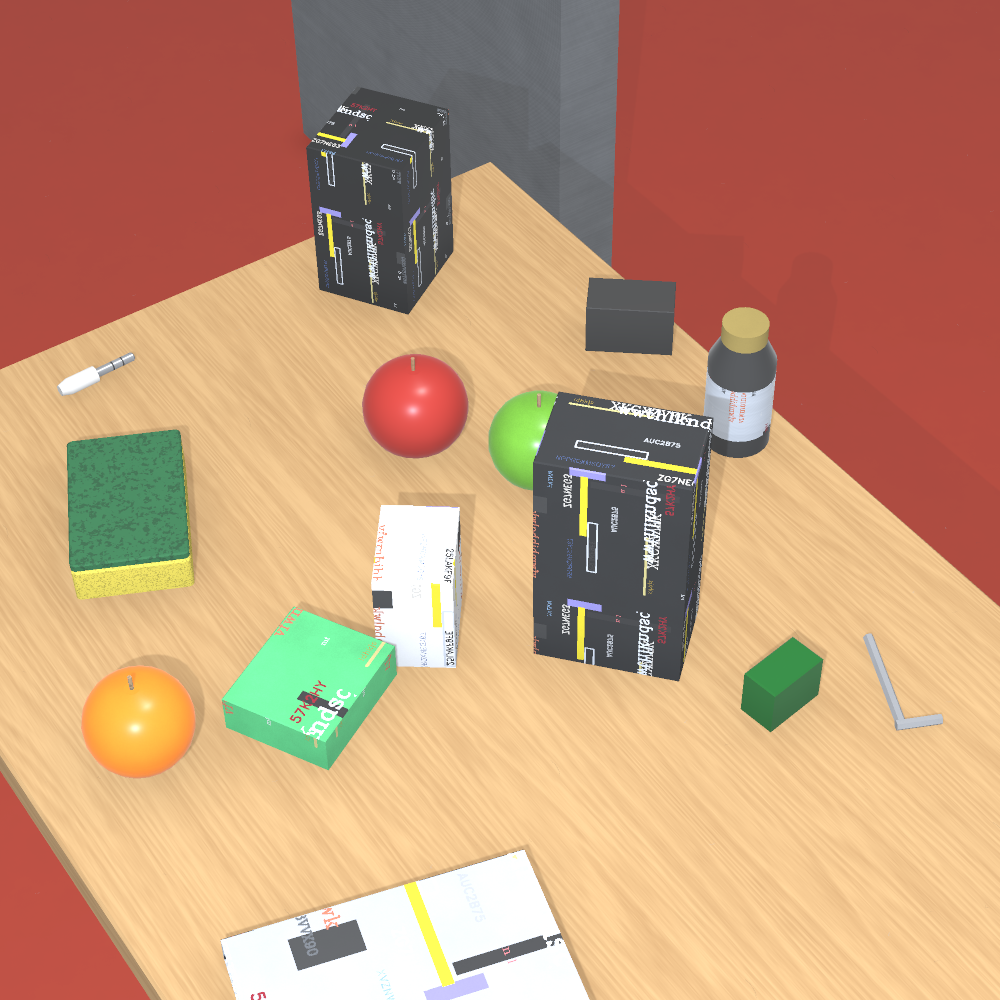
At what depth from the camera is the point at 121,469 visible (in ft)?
4.543

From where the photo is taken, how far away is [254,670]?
50.07 inches

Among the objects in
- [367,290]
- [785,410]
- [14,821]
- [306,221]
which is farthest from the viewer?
[306,221]

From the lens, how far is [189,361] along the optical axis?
1.505m

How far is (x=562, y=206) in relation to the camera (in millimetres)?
2652

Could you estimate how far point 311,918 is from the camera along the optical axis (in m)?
1.162

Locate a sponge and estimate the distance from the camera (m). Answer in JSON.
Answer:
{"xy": [128, 514], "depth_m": 1.356}

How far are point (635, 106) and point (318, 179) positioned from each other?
1853 millimetres

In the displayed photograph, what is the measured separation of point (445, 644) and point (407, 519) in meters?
0.078

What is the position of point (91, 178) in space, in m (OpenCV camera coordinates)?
(-0.595, -0.468, 3.159)

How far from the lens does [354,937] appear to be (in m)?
1.153

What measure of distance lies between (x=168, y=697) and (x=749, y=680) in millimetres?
334

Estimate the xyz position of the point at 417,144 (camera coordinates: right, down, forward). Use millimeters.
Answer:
(-56, -241, 1467)

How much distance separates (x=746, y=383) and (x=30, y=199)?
6.444 feet

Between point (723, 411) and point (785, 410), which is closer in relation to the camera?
point (723, 411)

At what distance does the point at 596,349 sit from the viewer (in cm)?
150.5

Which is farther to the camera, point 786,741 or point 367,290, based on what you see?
point 367,290

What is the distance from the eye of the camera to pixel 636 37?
3396mm
